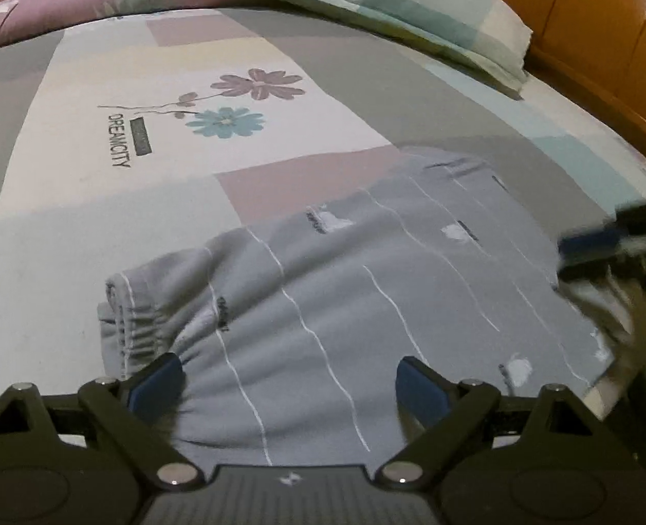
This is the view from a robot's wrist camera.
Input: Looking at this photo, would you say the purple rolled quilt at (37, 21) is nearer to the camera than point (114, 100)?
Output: no
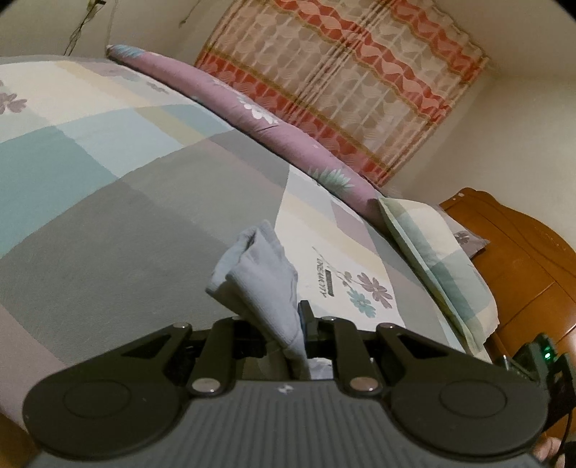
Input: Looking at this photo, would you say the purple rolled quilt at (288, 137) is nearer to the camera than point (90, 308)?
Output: no
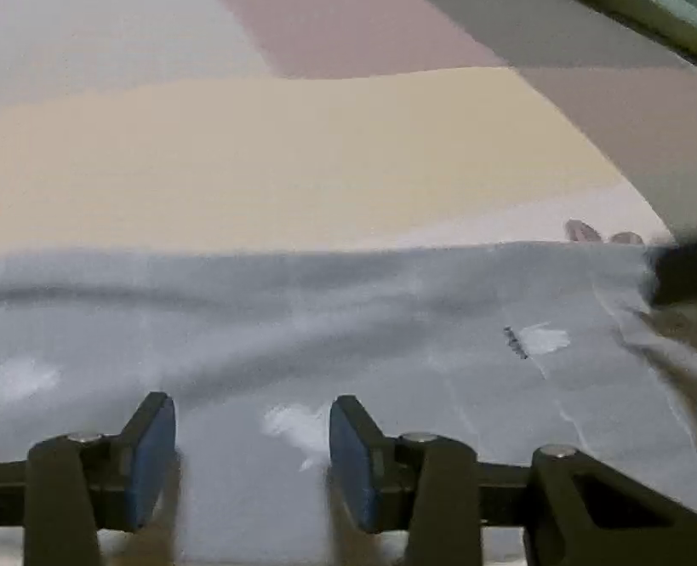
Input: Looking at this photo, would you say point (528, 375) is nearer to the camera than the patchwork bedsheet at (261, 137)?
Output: yes
